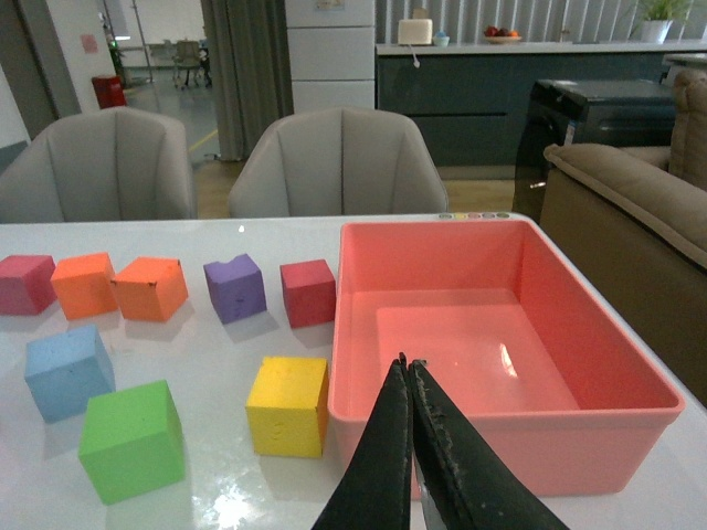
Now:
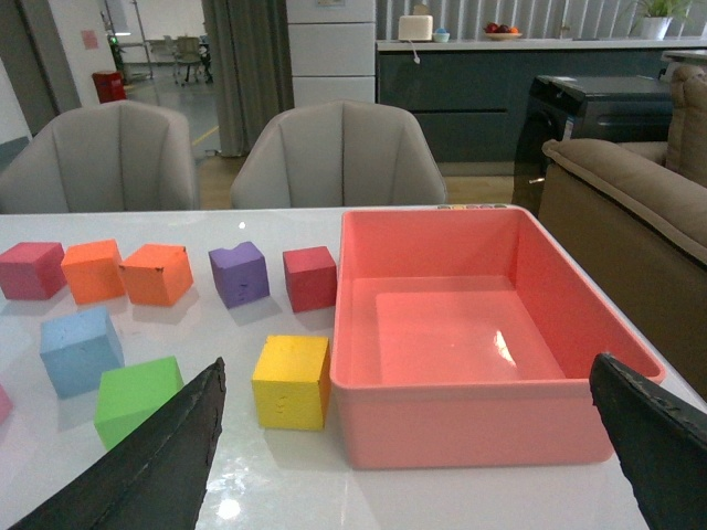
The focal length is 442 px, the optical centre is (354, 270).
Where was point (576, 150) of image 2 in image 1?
[577, 155]
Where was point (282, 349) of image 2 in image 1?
[278, 372]
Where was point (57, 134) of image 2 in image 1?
[52, 141]
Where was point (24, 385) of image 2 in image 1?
[10, 408]
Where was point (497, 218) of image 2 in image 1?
[501, 229]
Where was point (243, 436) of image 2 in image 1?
[237, 464]
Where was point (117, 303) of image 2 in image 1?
[109, 318]
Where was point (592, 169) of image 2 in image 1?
[595, 174]
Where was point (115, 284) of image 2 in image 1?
[107, 299]
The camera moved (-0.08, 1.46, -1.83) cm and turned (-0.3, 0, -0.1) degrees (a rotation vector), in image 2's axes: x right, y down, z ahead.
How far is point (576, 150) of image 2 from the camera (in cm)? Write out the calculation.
Match in image 1: (577, 155)
Lens distortion: small
Without the rotation = (577, 155) rotated by (0.3, 0, 0.1) degrees = (578, 153)
Parallax in y = 153 − 150 = 3 px, too small to triangulate
Depth by eye ≈ 151.0 cm
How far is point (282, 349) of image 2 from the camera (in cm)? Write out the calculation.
Match in image 1: (278, 372)
Lens distortion: small
Without the rotation = (278, 372) rotated by (0.3, 0, 0.1) degrees = (278, 369)
Parallax in y = 369 − 349 = 20 px
Pixels from centre = 369 − 270 = 99 px
Depth = (focal length × move down − pixels from centre × move ahead) ÷ parallax = (442 × 1.46 − 99 × (-1.83)) ÷ 20 = (645.32 − (-181.17)) ÷ 20 = 826.49 ÷ 20 = 41.3 cm
